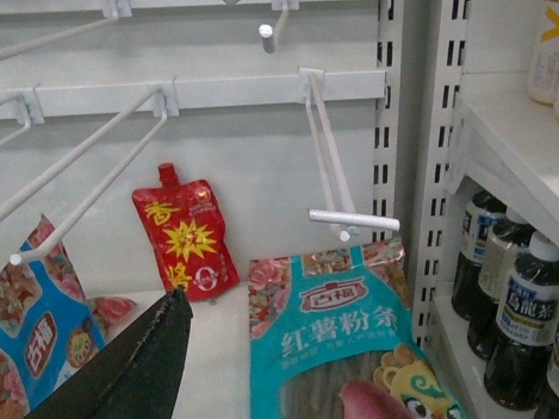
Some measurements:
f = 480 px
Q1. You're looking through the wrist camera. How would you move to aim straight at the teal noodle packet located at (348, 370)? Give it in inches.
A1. 0.1 left, then 11.4 down

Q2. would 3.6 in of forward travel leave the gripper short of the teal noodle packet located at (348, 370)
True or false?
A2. True.

